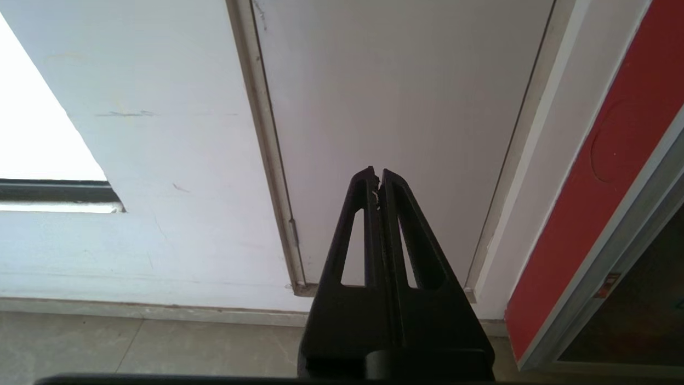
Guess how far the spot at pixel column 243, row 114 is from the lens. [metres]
~0.726 metres
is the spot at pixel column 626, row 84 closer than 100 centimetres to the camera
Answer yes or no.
yes
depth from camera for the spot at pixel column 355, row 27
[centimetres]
~62.4 centimetres
